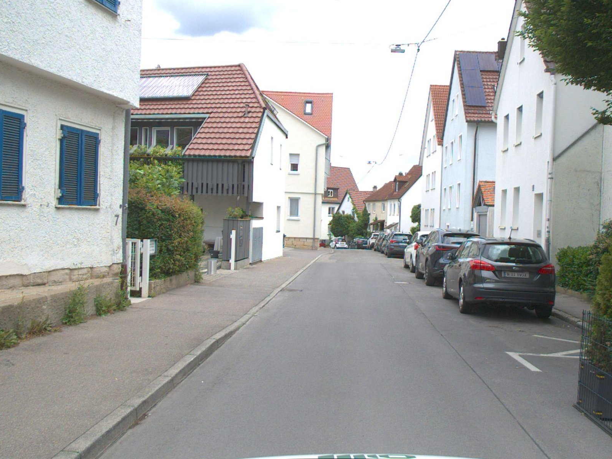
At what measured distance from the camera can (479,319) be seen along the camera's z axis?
11.3 metres

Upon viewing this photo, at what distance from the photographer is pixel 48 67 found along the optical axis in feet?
26.3

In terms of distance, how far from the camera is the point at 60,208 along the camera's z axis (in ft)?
28.7

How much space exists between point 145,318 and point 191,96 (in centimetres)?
1868

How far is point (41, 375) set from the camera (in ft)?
18.5

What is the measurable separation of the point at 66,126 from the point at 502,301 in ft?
26.4

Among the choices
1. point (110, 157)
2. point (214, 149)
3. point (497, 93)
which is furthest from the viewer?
point (214, 149)

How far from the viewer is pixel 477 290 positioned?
37.4 ft

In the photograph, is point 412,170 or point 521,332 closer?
point 521,332

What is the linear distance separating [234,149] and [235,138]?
0.75 metres

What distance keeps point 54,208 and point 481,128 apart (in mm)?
29467

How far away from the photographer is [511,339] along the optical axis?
29.9 ft

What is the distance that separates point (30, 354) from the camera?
21.5 ft

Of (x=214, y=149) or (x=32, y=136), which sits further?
(x=214, y=149)

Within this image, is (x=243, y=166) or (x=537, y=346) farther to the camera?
(x=243, y=166)

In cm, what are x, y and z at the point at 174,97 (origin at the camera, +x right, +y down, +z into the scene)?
(-565, -540, 2682)

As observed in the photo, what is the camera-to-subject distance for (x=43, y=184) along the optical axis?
8.45 meters

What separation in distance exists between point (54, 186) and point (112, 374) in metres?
3.75

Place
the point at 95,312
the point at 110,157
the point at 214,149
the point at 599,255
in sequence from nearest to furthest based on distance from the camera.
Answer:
the point at 95,312 → the point at 110,157 → the point at 599,255 → the point at 214,149

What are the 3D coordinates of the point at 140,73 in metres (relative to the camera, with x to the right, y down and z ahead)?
(-2.68, -2.42, 10.14)

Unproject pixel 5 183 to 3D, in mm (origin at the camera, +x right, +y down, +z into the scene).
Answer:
(-3617, -527, 7631)

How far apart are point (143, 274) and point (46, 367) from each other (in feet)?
20.8

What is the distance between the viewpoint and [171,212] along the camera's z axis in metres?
13.0
